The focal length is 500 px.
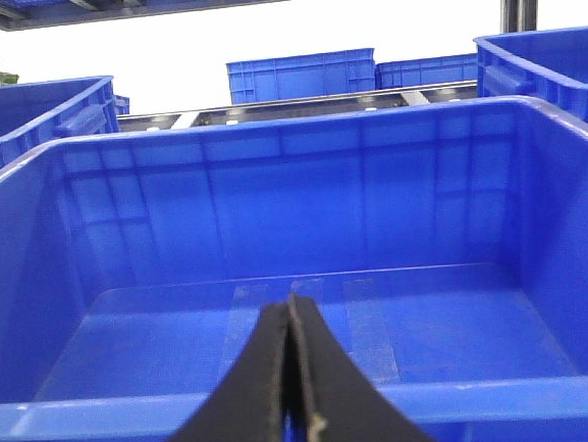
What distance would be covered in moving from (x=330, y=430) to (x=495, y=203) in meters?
0.433

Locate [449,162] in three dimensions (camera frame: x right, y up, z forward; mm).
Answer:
(137, 51, 444)

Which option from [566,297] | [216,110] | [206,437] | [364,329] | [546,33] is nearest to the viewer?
[206,437]

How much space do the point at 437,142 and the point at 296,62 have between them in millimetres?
1102

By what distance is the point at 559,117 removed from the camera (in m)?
0.367

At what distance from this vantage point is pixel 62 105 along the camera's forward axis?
0.592m

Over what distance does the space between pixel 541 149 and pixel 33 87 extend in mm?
706

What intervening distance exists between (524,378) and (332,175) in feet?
0.703

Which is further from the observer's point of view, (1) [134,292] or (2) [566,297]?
(1) [134,292]

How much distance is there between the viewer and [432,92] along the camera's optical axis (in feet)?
3.585

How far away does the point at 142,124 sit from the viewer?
1.117 m

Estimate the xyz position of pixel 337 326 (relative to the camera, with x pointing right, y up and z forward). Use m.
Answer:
(0.037, -0.089, 0.433)

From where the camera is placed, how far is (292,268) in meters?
0.495

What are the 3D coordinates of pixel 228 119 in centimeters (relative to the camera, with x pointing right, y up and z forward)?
(-14.6, 22.6, 111.2)

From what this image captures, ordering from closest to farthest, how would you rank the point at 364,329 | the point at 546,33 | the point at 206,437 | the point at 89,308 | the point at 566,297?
the point at 206,437
the point at 566,297
the point at 364,329
the point at 89,308
the point at 546,33

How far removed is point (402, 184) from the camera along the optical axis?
0.452 m

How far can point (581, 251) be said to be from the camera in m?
0.348

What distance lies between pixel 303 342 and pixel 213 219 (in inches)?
15.26

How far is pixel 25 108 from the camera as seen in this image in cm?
76.8

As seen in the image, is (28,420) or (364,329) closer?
(28,420)

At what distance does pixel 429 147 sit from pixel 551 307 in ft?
0.518

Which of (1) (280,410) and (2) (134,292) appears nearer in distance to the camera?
(1) (280,410)

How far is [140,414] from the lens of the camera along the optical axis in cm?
16.4
